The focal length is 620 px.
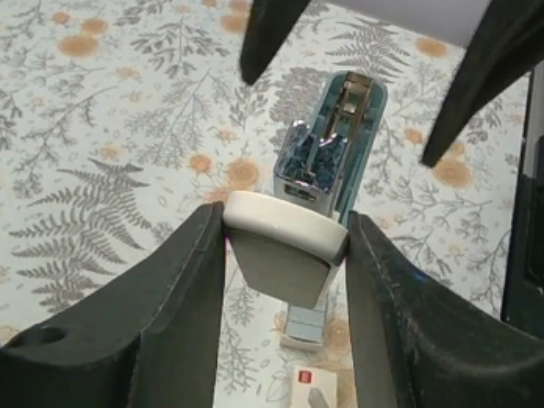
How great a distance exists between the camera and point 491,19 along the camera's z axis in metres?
0.172

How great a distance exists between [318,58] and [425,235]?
0.256 m

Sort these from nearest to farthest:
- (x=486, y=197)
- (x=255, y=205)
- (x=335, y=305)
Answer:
(x=335, y=305) < (x=255, y=205) < (x=486, y=197)

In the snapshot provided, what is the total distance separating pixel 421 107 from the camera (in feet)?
2.132

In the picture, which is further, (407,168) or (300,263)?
(407,168)

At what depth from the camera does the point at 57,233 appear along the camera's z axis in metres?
0.482

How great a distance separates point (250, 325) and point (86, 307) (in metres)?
0.374

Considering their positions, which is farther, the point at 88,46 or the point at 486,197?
the point at 88,46

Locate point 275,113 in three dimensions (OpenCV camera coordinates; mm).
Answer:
(4, -91, 611)

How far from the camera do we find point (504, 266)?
1.710ft

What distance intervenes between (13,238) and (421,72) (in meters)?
0.464

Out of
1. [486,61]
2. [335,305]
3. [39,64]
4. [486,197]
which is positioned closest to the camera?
[335,305]

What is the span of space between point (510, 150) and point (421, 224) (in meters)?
0.160

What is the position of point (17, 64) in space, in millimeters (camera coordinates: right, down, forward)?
(-252, -138, 605)

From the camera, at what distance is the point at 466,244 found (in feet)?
1.744

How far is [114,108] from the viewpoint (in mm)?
584

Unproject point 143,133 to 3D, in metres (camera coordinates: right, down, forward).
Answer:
(-0.118, -0.065, 0.566)

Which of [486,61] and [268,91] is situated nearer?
[486,61]

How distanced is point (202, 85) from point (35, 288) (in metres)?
0.270

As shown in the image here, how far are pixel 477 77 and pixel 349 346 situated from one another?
0.125m

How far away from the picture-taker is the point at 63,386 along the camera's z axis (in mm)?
38

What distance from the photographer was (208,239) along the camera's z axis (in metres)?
0.121

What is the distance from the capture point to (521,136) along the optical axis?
64.0 cm
